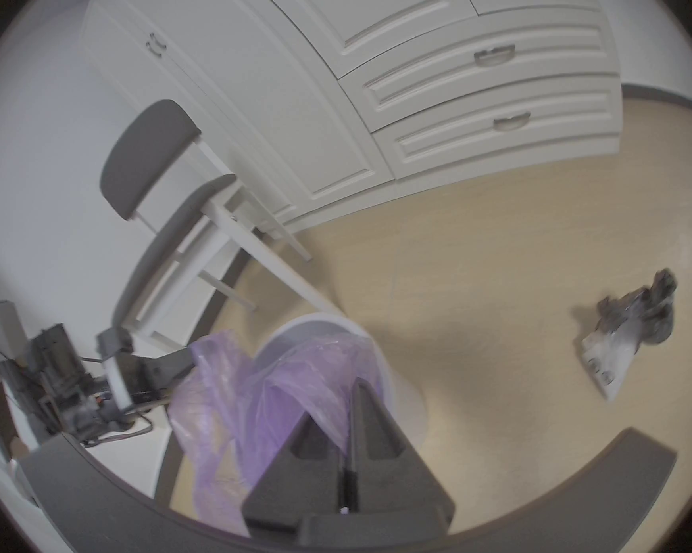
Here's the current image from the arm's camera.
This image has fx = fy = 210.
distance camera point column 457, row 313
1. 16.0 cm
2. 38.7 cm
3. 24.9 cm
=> 2. 38.7 cm
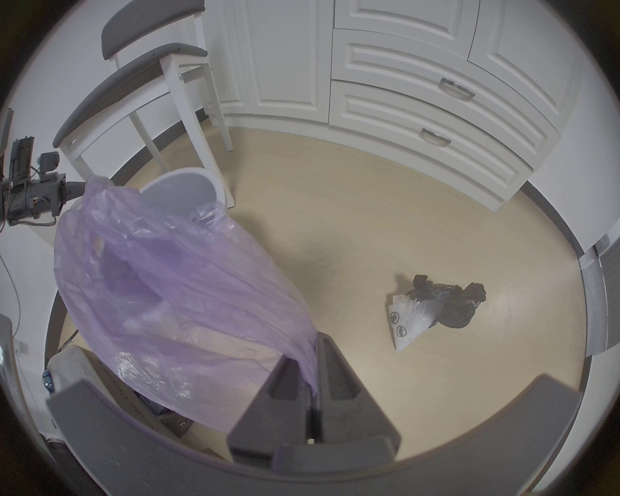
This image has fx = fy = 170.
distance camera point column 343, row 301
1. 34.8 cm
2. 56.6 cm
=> 1. 34.8 cm
